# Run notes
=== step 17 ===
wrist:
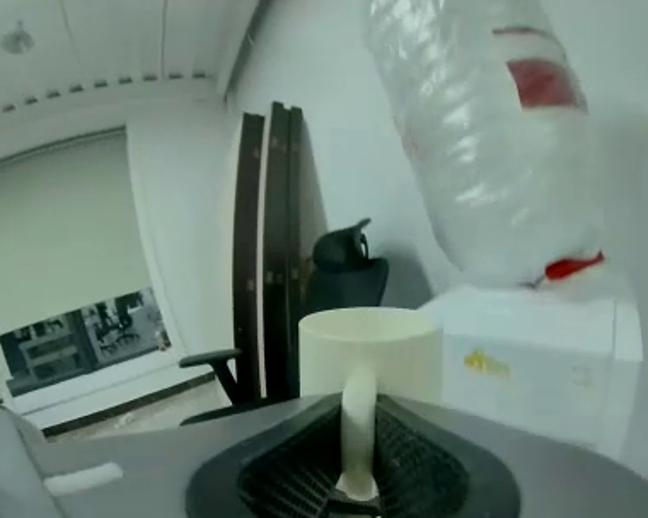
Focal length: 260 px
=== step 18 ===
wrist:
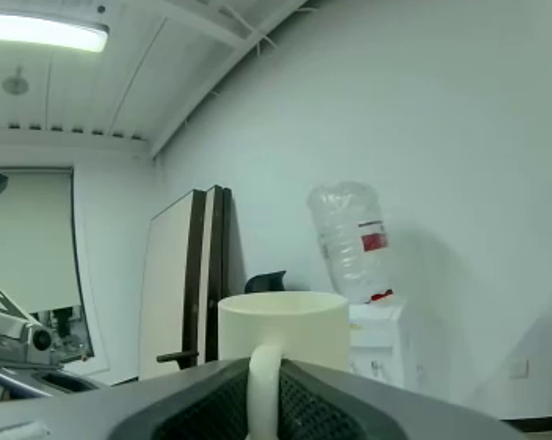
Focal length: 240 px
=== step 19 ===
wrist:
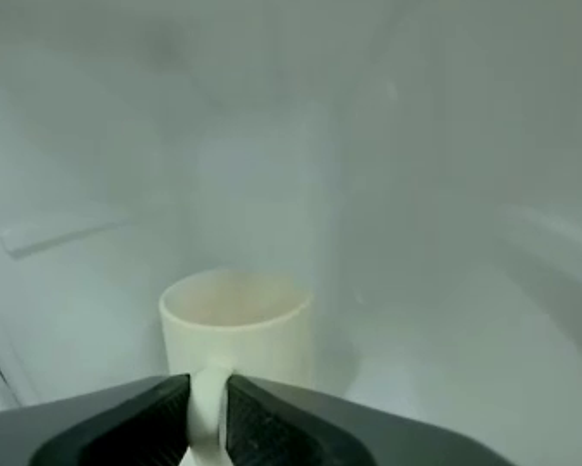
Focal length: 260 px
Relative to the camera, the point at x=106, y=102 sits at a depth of 0.31 meters.
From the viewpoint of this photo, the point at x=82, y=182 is 0.30 meters away.
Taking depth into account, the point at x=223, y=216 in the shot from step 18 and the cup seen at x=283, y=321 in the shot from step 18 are 1.65 meters apart.
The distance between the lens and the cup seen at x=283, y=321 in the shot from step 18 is 0.11 meters.
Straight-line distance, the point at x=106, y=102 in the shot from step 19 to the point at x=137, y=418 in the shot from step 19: 0.43 meters.
